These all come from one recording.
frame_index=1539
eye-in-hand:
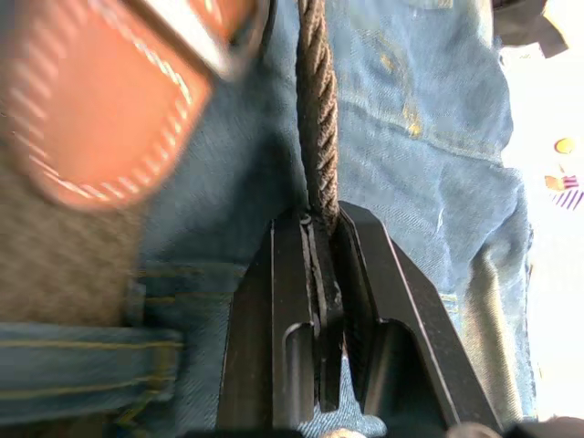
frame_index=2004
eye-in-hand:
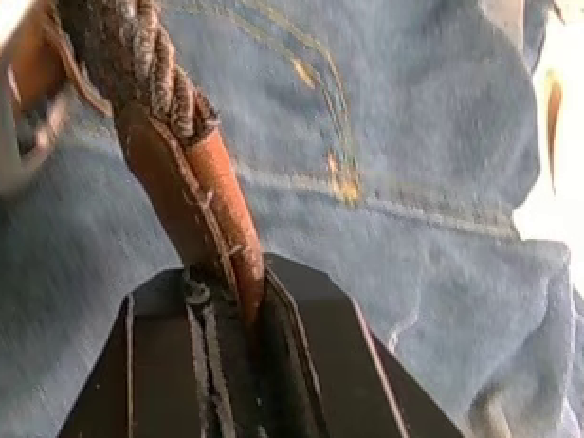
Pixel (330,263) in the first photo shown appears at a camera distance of 7.4 cm.
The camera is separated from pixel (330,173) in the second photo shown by 21.5 cm.
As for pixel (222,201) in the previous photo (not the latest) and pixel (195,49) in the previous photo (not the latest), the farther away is pixel (222,201) in the previous photo (not the latest).
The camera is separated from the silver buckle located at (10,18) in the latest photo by 7.8 cm.
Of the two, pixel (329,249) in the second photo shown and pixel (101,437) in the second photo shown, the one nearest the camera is pixel (101,437) in the second photo shown.
